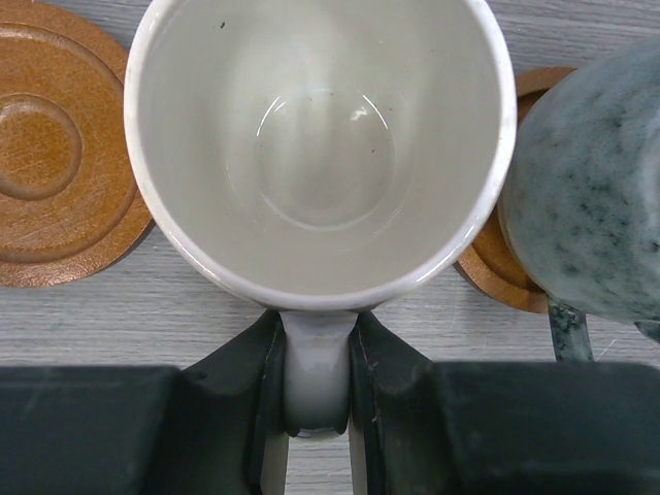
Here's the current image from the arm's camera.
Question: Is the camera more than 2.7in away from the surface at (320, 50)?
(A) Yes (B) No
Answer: (A)

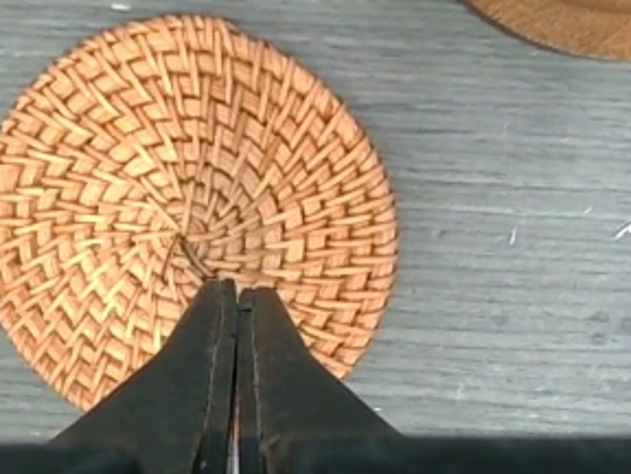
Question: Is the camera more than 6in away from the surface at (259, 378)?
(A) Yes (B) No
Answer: (B)

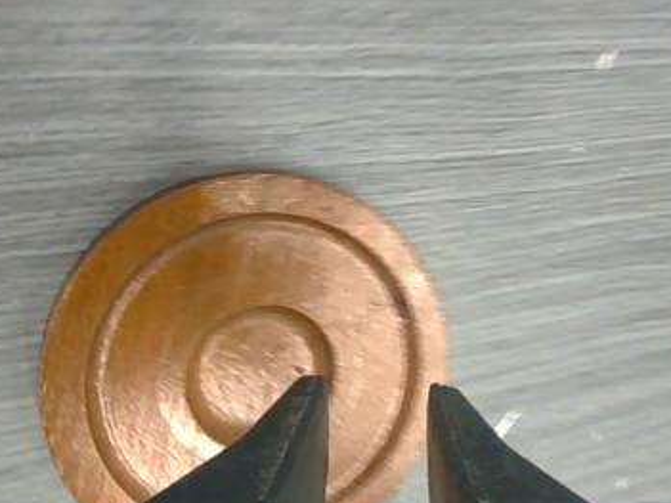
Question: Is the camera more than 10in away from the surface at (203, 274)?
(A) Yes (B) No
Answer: (B)

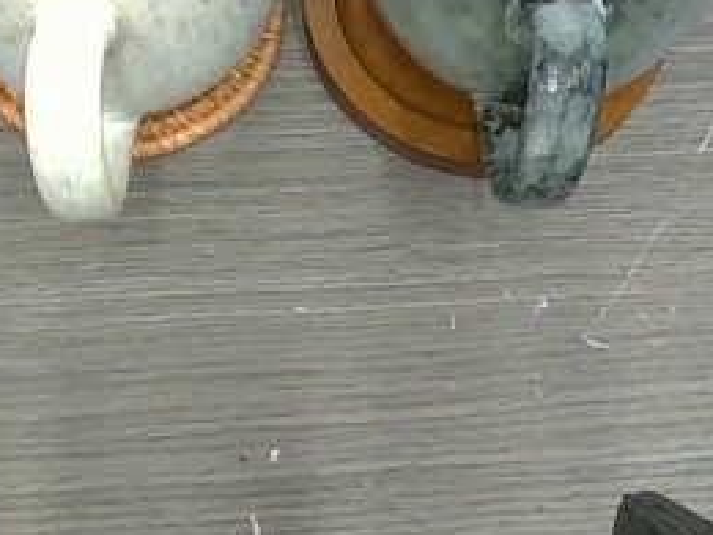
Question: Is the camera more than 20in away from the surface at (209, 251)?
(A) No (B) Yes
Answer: (A)

